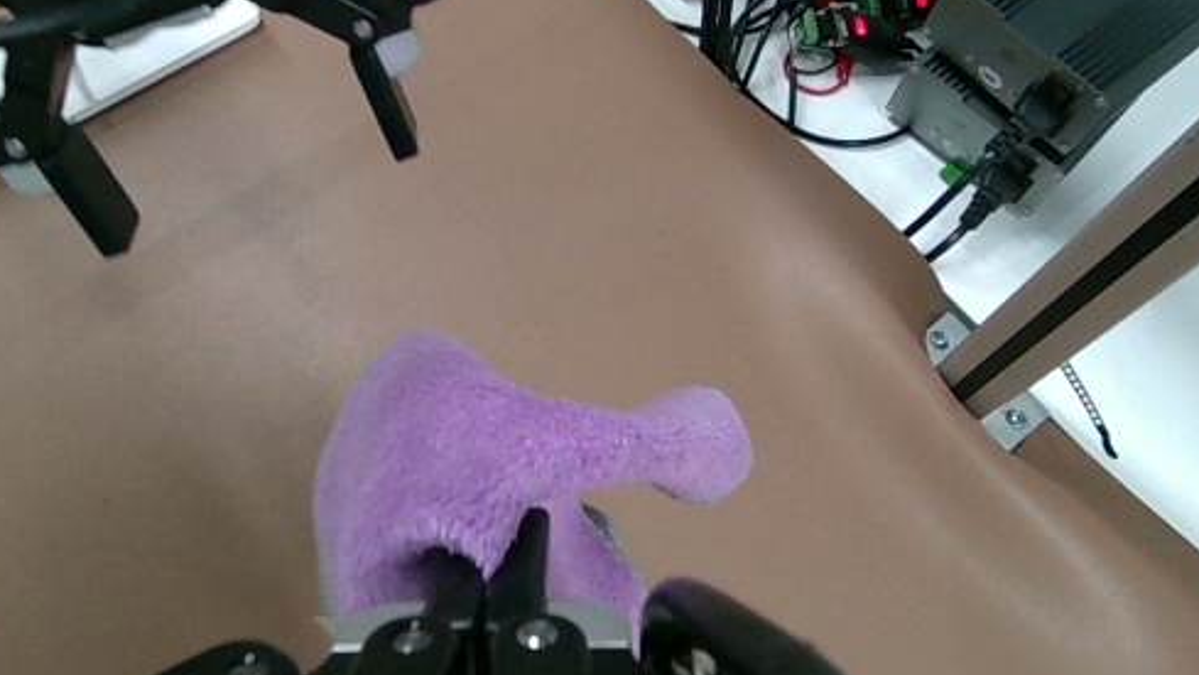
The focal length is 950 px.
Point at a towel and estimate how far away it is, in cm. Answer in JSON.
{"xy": [506, 462], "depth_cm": 15.8}
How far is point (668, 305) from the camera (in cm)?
56.9
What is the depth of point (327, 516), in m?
0.181
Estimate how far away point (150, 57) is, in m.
0.635
